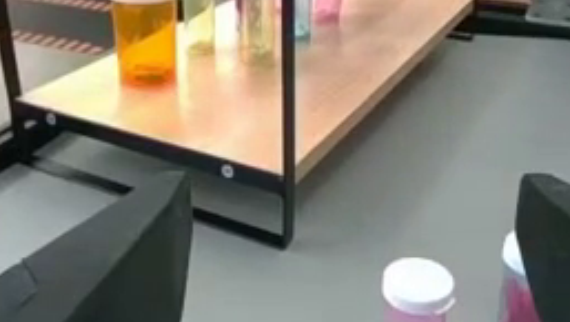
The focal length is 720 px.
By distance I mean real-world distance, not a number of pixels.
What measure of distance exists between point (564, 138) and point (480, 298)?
0.654 feet

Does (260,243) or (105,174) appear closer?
(260,243)

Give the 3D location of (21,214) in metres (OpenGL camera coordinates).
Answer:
(-0.157, -0.031, -0.434)

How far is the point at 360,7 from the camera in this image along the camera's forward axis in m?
0.615

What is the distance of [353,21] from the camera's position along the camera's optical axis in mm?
581

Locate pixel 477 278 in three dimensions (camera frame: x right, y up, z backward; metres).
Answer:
(0.103, -0.062, -0.390)

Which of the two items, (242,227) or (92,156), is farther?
(92,156)

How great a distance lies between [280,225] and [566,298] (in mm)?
334

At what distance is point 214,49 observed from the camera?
52.8 cm

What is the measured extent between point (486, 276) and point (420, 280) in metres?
0.117

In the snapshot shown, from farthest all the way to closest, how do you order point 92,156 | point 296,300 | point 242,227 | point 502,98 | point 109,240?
point 502,98 > point 92,156 > point 242,227 > point 296,300 > point 109,240

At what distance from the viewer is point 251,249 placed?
0.411m

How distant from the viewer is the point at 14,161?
0.485 metres

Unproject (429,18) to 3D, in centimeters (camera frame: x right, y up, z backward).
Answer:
(12.1, 11.9, -59.3)

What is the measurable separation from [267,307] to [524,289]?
0.125 metres

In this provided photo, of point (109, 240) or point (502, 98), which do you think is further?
point (502, 98)

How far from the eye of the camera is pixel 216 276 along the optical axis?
39.2 cm

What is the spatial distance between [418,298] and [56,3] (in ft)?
9.035

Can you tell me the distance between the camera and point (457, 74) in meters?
0.622

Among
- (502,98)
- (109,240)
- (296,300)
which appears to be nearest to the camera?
(109,240)

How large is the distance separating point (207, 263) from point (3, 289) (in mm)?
333

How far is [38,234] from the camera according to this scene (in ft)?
1.376

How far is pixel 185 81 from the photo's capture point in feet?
1.586
